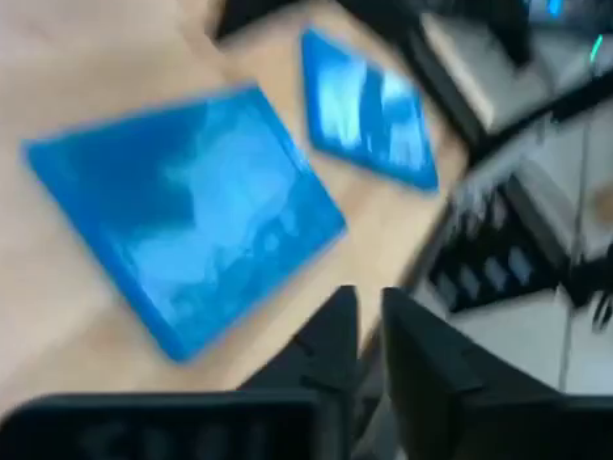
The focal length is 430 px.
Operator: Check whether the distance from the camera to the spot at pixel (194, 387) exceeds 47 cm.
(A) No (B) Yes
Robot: (A)
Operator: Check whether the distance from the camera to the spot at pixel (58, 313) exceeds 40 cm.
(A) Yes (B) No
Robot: (B)
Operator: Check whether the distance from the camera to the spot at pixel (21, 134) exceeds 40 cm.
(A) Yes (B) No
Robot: (B)
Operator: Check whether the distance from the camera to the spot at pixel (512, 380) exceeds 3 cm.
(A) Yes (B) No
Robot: (A)
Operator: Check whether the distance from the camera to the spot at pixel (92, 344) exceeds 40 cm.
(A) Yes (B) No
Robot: (B)
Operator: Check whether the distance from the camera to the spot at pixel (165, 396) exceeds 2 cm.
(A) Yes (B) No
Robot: (A)
